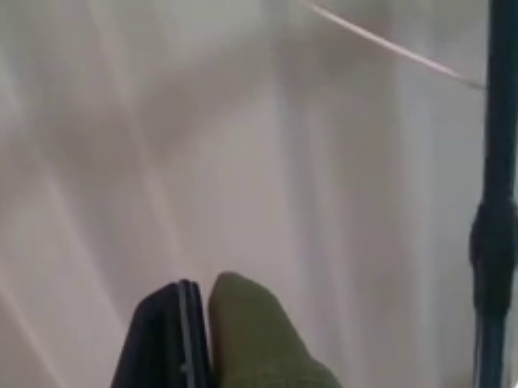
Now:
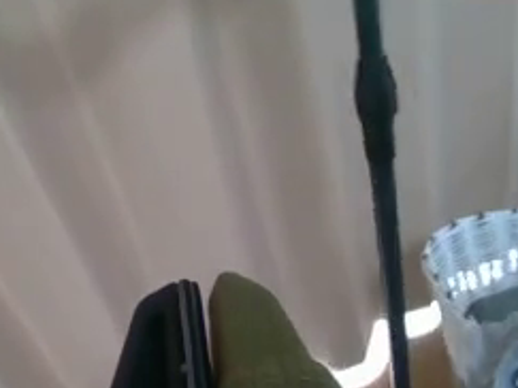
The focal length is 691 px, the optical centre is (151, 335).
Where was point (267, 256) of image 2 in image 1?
[337, 349]
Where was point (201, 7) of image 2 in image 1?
[295, 93]
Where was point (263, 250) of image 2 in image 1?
[333, 343]
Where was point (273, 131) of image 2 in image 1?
[360, 222]
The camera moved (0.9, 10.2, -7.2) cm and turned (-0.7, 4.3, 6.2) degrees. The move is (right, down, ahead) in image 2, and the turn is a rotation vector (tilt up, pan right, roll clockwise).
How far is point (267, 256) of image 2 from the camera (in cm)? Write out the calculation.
Match in image 1: (337, 349)
Lens distortion: small
Corrected for the turn = (337, 349) rotated by (0.7, -4.3, -6.2) degrees = (282, 323)
Parallax in y = 323 - 256 = 67 px
Pixels from centre = 323 - 335 = -12 px
Depth = (focal length * move down - pixels from centre * move ahead) / parallax = (691 * 10.2 - (-12) * (-7.2)) / 67 = (7048.2 - 86.4) / 67 = 6961.8 / 67 = 103.9 cm
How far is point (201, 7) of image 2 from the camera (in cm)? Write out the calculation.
Match in image 1: (295, 93)
Lens distortion: small
Corrected for the turn = (295, 93) rotated by (0.7, -4.3, -6.2) degrees = (215, 75)
Parallax in y = 75 - 7 = 68 px
Pixels from centre = 75 - 335 = -260 px
Depth = (focal length * move down - pixels from centre * move ahead) / parallax = (691 * 10.2 - (-260) * (-7.2)) / 68 = (7048.2 - 1872) / 68 = 5176.2 / 68 = 76.1 cm
